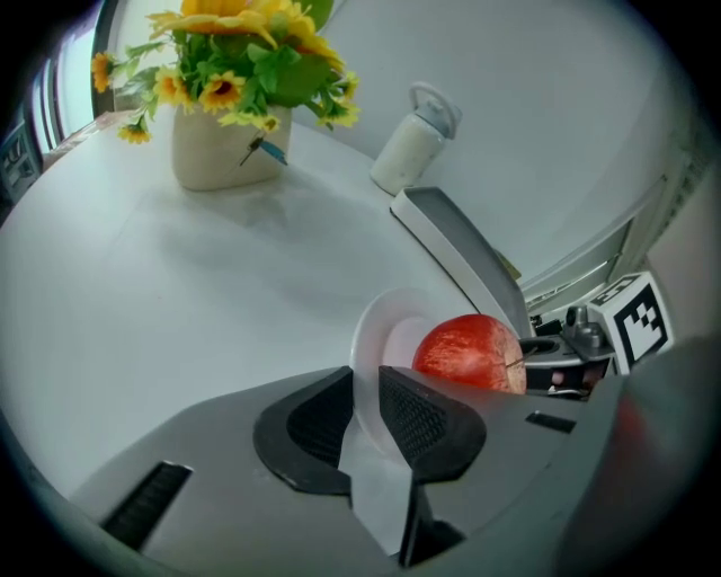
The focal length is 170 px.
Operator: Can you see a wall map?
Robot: No.
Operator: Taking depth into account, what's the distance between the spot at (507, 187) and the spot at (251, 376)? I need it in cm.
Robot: 86.9cm.
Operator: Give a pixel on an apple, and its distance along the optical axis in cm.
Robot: (472, 353), 10.2cm
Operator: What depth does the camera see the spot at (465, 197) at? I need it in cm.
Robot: 55.0cm.
